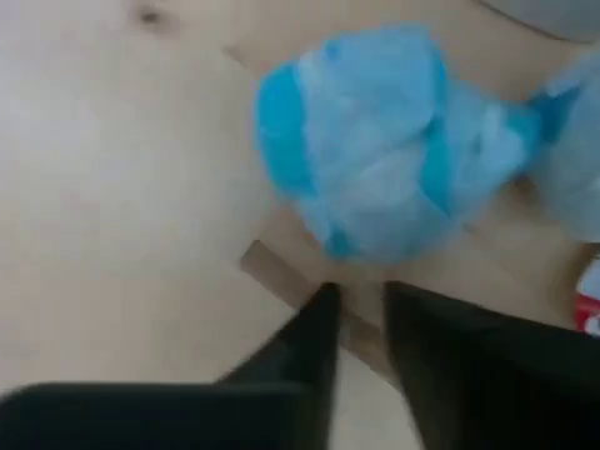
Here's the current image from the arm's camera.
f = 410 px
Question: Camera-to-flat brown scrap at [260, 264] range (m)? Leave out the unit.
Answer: 0.107

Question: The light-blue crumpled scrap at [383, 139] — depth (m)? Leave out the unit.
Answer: 0.067

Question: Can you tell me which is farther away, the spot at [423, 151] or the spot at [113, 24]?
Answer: spot at [113, 24]

